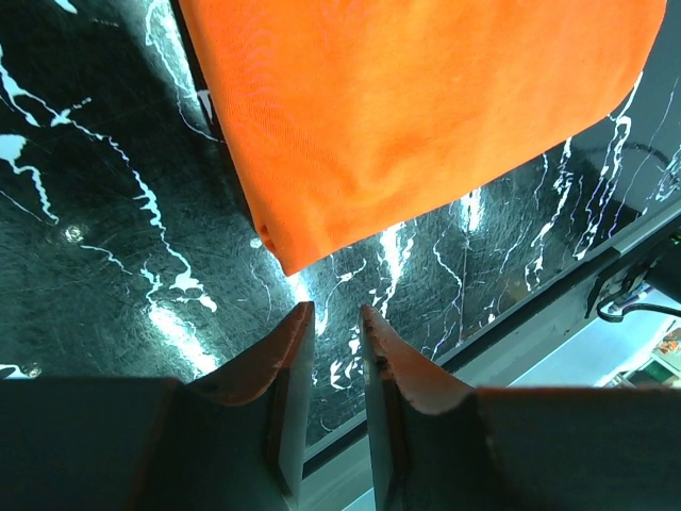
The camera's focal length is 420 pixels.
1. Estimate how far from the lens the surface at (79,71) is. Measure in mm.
103mm, roughly.
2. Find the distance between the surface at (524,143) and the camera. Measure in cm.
Looks like 18.2cm.
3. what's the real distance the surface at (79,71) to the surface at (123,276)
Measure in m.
Roughly 0.067m.
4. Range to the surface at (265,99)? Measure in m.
Approximately 0.115m.
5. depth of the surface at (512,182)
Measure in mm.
That's 237mm.
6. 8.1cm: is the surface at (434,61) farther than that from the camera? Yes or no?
Yes
